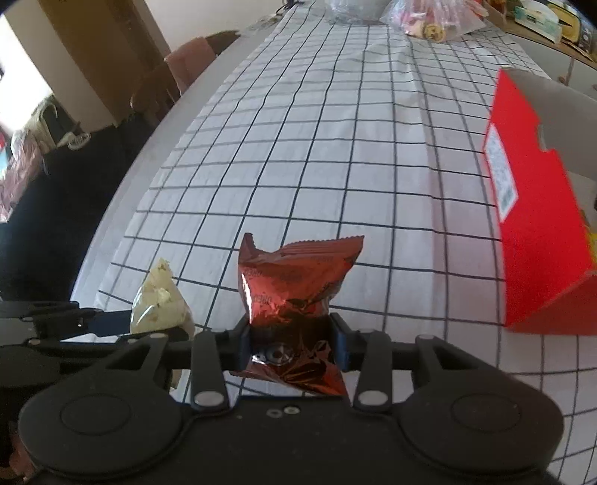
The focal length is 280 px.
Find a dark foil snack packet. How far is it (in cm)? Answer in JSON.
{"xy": [287, 287], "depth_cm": 12.2}
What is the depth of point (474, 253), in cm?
19.8
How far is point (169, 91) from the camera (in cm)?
68.4
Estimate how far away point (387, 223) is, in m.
0.231
